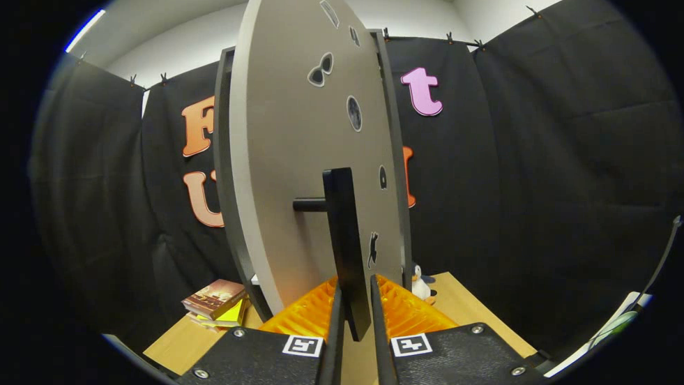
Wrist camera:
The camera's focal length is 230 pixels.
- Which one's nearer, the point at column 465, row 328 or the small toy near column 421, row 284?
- the point at column 465, row 328
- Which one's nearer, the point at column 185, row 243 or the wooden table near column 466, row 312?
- the wooden table near column 466, row 312
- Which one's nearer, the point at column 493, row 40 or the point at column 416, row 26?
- the point at column 493, row 40
